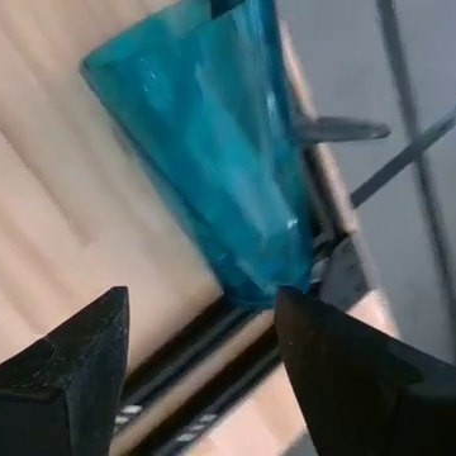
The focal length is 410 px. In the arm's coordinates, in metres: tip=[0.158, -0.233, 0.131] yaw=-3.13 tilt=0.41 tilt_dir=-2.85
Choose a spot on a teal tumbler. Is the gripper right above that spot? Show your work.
Teal tumbler: at (209, 141)
Going straight down, the gripper lands at: (90, 207)
Error right in the picture ≈ 0.048 m
Error up in the picture ≈ 0.038 m
Picture right, in the arm's axes = (cos(yaw), sin(yaw)) = (cos(-3.13), sin(-3.13)) = (-1.000, -0.012)
Picture up, in the arm's axes = (-sin(yaw), cos(yaw)) = (0.012, -1.000)
Move = error right × picture right + error up × picture up = 0.048 × (-1.000, -0.012) + 0.038 × (0.012, -1.000) = (-0.048, -0.039) m
New position = tip + move = (0.158, -0.233) + (-0.048, -0.039) = (0.110, -0.272) m
Length of the move = √((-0.048)² + (-0.039)²) = 0.062 m
Lined up (within 0.02 m)? 0.062 ≥ 0.02, so no
